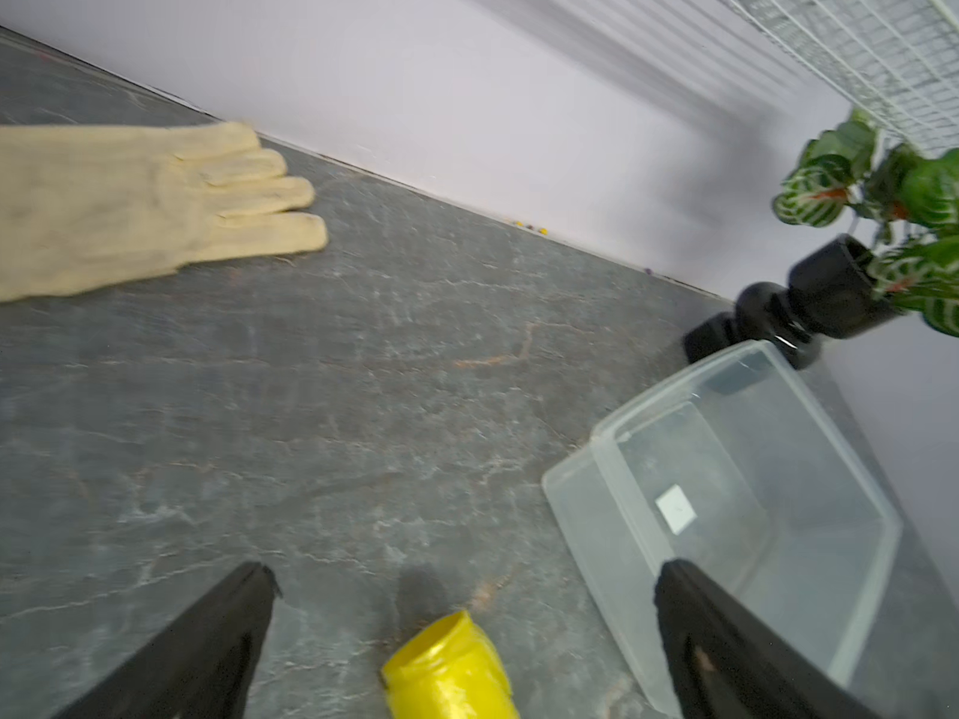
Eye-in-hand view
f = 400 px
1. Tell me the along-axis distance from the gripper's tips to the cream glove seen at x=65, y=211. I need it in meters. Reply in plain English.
The approach depth from the fingertips to the cream glove seen at x=65, y=211 is about 0.218 m.
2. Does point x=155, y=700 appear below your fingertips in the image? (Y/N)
Y.
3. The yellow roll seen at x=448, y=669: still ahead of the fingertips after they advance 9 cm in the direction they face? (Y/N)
N
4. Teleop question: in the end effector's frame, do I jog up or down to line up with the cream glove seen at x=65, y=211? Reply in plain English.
In the gripper's own frame, the vertical direction toward the cream glove seen at x=65, y=211 is up.
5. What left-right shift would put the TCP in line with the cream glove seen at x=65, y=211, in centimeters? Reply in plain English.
The side-to-side move that centers the gripper on the cream glove seen at x=65, y=211 is 26.1 cm left.
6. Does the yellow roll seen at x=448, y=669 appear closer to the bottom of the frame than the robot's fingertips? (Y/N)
Y.
